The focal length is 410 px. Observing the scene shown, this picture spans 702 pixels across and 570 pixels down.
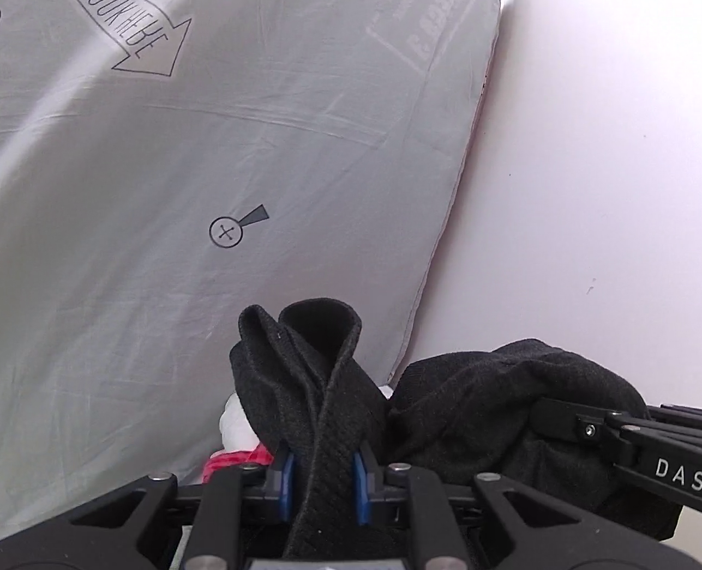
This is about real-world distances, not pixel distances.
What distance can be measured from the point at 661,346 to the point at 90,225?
504 mm

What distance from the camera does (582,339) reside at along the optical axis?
366 millimetres

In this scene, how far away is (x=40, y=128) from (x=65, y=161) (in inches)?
1.39

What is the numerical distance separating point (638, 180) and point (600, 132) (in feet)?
0.213

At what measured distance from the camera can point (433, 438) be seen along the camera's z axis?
0.157 meters

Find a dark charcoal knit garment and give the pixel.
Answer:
[320, 390]

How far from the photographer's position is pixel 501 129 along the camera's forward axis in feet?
1.439

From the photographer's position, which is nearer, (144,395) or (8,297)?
(8,297)

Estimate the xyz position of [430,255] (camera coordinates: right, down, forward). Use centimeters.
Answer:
(9.4, -3.6, 47.7)

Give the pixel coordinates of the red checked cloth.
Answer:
(232,460)

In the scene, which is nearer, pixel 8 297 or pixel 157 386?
pixel 8 297

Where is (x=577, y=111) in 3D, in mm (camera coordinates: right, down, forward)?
(242, -197, 363)

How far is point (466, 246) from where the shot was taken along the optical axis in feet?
1.571

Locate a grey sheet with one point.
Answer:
(109,229)

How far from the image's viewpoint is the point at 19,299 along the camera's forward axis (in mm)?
249

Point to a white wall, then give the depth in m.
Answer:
(626,173), 0.329 m

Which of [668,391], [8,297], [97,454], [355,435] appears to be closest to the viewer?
[355,435]

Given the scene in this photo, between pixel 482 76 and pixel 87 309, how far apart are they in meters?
0.468

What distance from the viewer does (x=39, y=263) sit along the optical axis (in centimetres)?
25.1

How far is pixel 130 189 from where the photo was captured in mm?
277

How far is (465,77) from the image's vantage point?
0.392 metres
